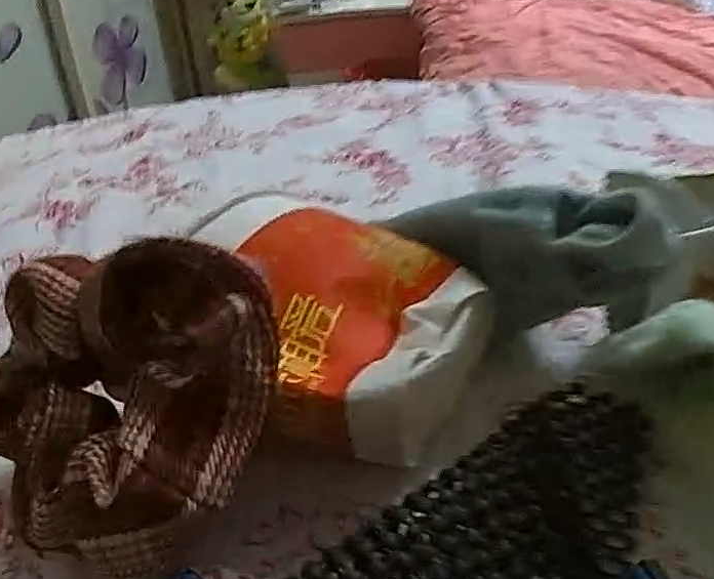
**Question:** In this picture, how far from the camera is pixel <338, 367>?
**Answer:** 148 mm, roughly.

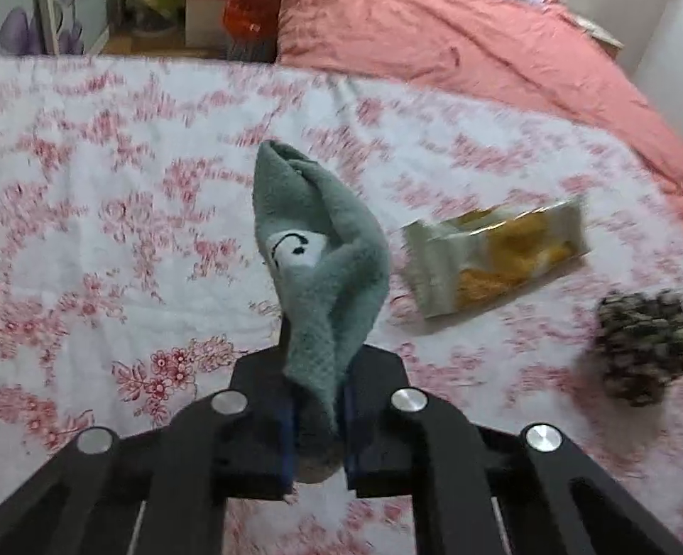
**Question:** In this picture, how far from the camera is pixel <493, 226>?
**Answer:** 239 mm, roughly.

